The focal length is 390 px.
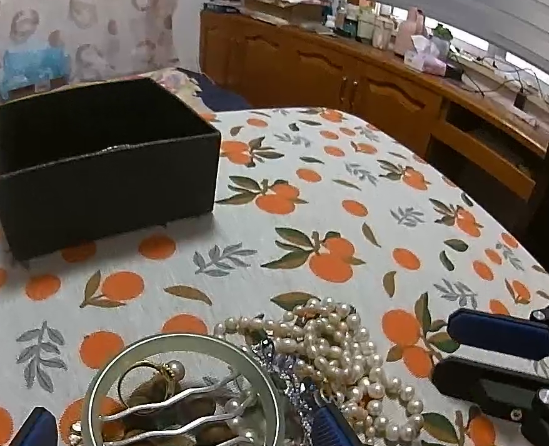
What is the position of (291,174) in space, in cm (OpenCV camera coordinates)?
(1.4, -3.9, 31.1)

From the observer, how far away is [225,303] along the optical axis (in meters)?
0.189

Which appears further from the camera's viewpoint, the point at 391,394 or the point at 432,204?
the point at 432,204

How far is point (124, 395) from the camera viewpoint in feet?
0.449

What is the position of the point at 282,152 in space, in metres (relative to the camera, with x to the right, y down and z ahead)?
(0.009, -0.063, 0.342)

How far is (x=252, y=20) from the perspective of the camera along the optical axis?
1.786 m

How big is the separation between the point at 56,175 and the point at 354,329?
6.48 inches

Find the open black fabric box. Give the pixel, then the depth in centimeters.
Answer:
(104, 159), 18.0 centimeters

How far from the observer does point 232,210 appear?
25.3 centimetres

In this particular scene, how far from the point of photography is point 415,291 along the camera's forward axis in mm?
230

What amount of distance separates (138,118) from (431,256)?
0.814ft

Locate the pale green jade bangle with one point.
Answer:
(184, 426)

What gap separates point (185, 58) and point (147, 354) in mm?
2343

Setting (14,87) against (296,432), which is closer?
(296,432)

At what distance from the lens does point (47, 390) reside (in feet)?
0.421

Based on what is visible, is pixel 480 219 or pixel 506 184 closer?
pixel 480 219

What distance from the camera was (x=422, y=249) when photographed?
0.883 feet

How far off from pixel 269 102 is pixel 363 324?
5.950 feet

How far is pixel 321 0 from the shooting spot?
1.669 m
